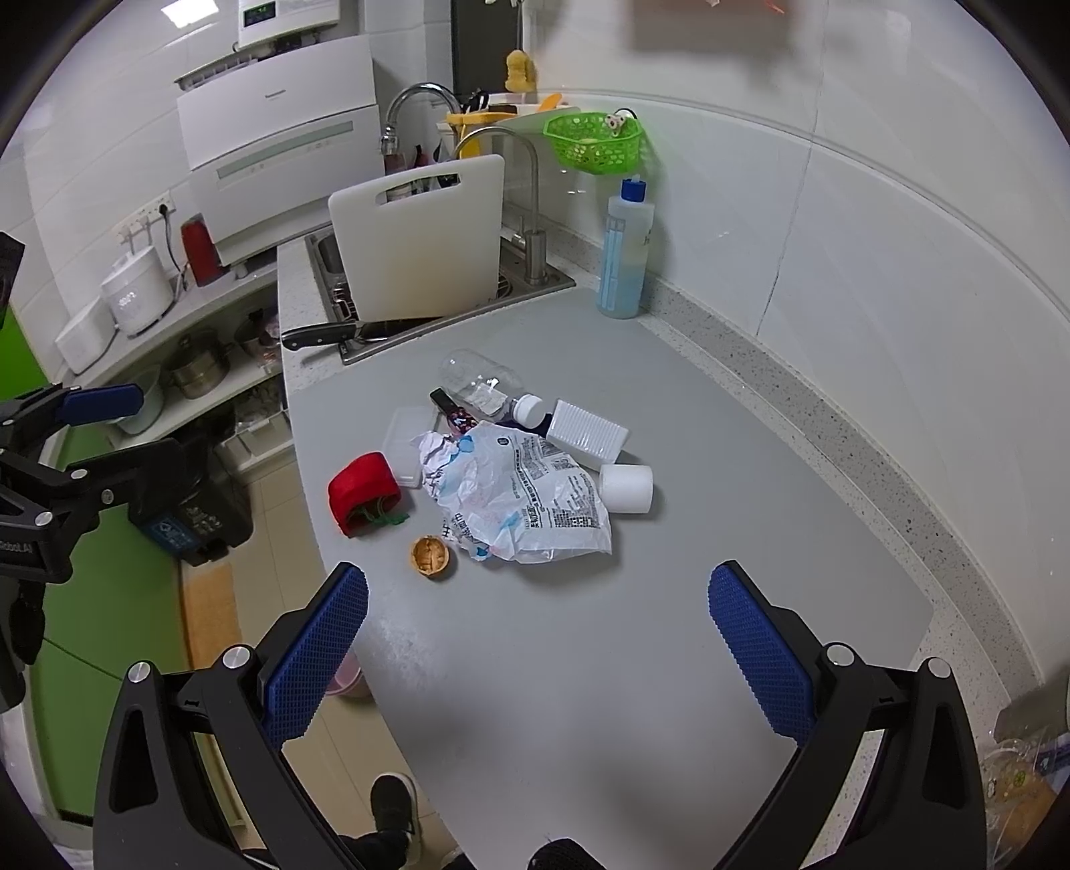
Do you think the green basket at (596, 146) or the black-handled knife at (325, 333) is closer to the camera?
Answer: The green basket
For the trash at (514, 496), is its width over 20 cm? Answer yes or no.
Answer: No
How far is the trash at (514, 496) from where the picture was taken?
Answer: Around 33.7 cm
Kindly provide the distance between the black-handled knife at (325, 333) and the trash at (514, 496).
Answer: Around 40.1 cm
